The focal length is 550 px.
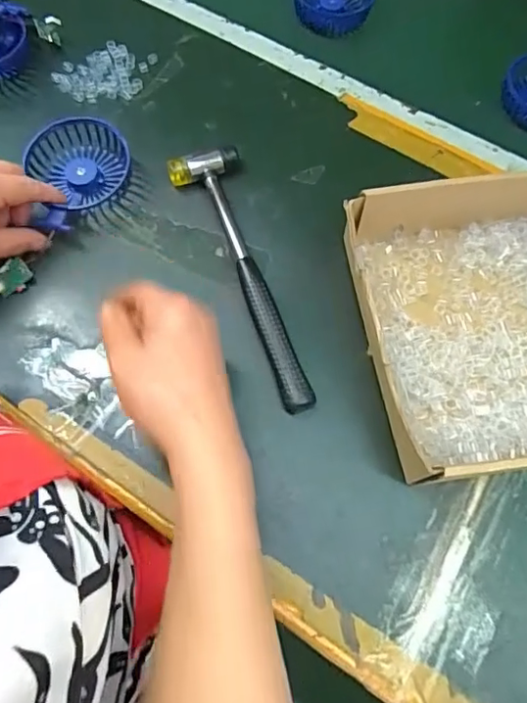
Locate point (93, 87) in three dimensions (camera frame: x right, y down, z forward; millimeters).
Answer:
(-164, -257, 483)

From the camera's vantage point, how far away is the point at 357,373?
438mm

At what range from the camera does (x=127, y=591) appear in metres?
0.41

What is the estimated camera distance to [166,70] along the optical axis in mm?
499

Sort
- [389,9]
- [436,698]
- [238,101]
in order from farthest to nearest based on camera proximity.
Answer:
[389,9]
[238,101]
[436,698]

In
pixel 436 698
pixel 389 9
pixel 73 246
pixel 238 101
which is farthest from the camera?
pixel 389 9

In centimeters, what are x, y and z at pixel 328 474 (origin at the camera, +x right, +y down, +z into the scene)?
(4.5, 7.9, 41.3)

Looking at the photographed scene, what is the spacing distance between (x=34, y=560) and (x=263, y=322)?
222 millimetres

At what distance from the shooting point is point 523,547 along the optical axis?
409 mm

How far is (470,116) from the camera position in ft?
1.76

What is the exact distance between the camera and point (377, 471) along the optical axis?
0.41m

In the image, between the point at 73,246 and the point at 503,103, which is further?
the point at 503,103

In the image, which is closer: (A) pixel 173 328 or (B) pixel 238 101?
(A) pixel 173 328

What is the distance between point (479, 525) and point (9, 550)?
0.30 meters

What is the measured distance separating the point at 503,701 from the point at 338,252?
1.039 feet

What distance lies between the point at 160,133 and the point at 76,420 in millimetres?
264

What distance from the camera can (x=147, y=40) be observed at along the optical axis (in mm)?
498

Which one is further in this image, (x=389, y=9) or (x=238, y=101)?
(x=389, y=9)

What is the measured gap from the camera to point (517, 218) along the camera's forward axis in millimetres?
452

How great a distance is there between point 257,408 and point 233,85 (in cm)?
30.6

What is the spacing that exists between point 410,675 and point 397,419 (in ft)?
0.50

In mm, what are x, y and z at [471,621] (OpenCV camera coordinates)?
(132, 165, 394)

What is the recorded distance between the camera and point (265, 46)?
1.699 ft
